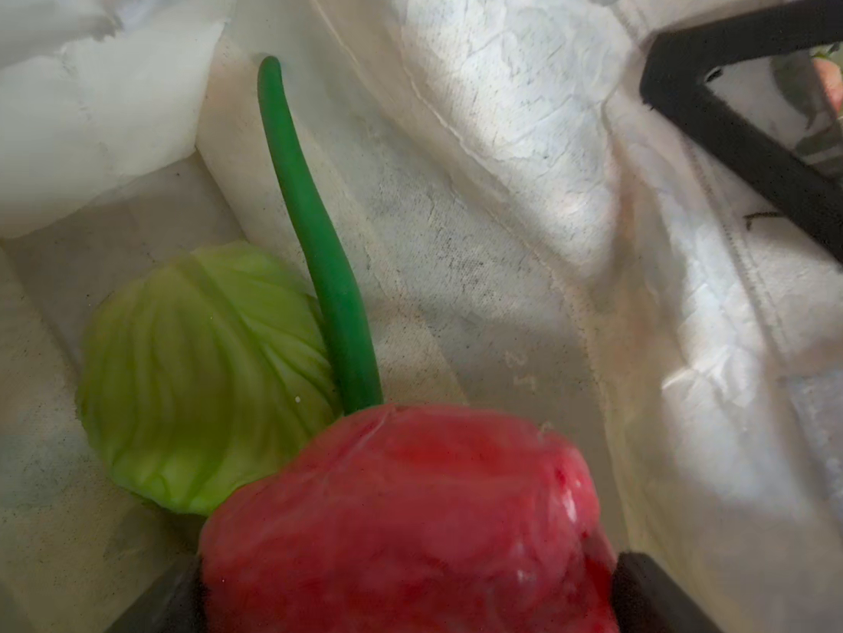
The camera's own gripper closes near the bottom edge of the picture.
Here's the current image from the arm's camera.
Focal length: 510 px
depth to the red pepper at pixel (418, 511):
81 millimetres
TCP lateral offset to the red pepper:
Right by 3 millimetres
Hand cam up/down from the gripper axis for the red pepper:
Up
